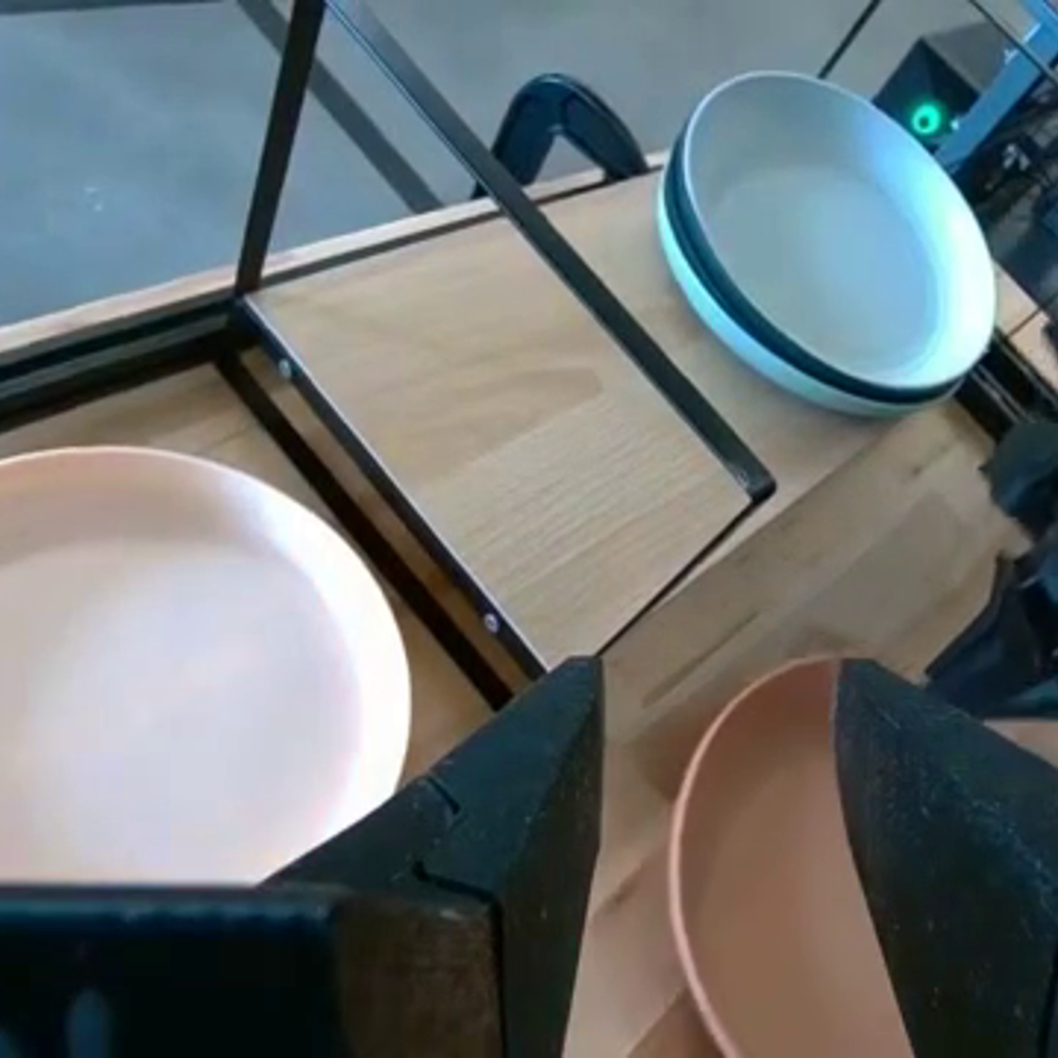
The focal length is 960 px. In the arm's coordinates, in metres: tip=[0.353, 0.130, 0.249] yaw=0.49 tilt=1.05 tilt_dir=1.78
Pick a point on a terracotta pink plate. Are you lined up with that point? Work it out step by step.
Terracotta pink plate: pixel (83, 689)
Where the gripper would land if lowered straight down: (323, 1044)
Offset right in the image: about -0.101 m
Offset up in the image: about 0.100 m
Image right, in the arm's axes = (cos(yaw), sin(yaw)) = (cos(0.49), sin(0.49)) = (0.882, 0.471)
Image up, in the arm's axes = (-sin(yaw), cos(yaw)) = (-0.471, 0.882)
Move = offset right * image right + offset up * image up = -0.101 * (0.882, 0.471) + 0.100 * (-0.471, 0.882) = (-0.136, 0.041) m
New position = tip + move = (0.353, 0.130) + (-0.136, 0.041) = (0.217, 0.171) m
Length of the move = sqrt((-0.136)^2 + 0.041^2) = 0.142 m
Lined up (within 0.02 m)? 0.142 >= 0.02, so no
